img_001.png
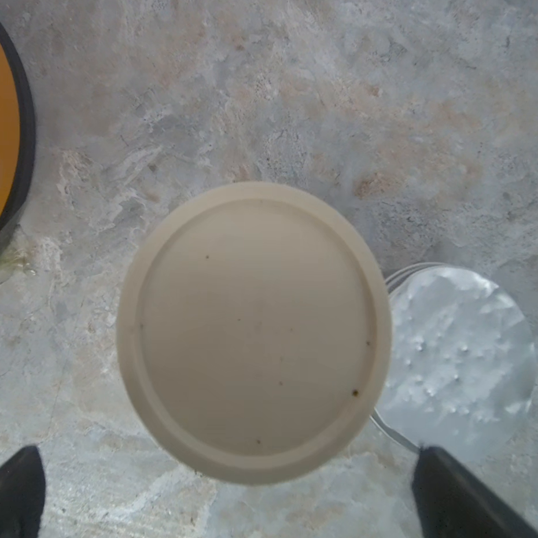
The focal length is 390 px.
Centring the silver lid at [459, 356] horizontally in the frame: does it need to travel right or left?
left
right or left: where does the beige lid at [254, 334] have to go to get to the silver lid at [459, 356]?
right
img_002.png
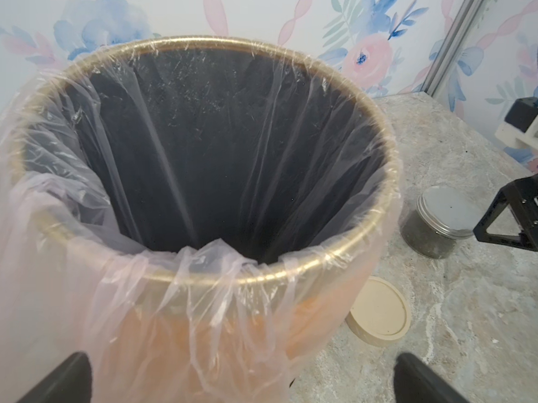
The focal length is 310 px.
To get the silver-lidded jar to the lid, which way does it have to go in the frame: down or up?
down
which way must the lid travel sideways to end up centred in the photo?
left
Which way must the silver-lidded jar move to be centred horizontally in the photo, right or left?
left
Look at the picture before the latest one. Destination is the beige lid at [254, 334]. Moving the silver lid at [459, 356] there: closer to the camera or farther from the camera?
closer
